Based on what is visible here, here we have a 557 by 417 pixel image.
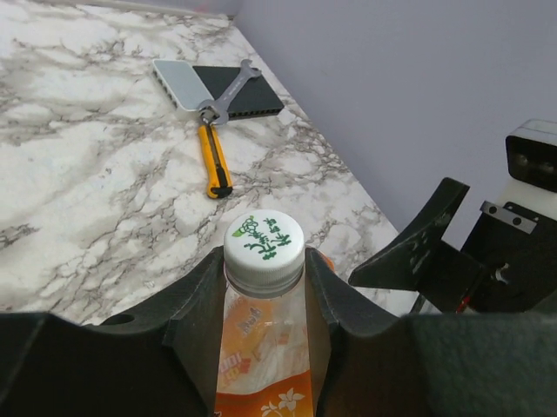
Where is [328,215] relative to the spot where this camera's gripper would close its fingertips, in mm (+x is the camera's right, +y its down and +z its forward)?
(90, -13, 453)

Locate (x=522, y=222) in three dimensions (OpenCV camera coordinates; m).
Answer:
(0.174, 0.007, 0.243)

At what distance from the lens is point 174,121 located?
50.3 centimetres

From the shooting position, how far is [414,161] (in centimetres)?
68.3

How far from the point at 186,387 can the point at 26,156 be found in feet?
1.25

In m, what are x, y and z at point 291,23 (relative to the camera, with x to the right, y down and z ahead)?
(0.023, -0.411, 0.733)

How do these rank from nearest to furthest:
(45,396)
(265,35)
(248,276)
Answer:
(45,396) < (248,276) < (265,35)

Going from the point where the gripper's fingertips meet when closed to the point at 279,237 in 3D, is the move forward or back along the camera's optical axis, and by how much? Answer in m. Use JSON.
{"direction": "back", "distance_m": 0.028}

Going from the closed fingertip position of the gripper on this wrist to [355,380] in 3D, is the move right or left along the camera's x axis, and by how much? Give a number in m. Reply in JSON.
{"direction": "right", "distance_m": 0.019}

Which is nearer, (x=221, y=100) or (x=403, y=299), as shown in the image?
(x=221, y=100)

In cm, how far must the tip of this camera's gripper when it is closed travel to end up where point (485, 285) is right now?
20.0

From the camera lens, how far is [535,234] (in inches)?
9.25

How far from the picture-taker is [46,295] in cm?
30.2

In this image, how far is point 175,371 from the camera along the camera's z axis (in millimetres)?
70

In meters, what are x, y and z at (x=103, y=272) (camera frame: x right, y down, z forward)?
(-0.178, 0.060, 0.339)

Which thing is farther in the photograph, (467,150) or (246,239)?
(467,150)

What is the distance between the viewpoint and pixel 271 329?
133 millimetres

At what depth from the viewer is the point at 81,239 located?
343 mm

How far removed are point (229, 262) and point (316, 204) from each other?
0.48 meters

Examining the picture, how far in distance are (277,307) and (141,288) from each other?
269mm

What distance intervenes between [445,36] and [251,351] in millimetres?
644

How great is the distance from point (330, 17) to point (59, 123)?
21.39 inches

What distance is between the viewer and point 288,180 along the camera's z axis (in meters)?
0.59

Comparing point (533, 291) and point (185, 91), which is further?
point (185, 91)

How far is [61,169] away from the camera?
367 mm

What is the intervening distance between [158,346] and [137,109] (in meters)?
0.48

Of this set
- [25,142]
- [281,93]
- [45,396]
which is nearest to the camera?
[45,396]
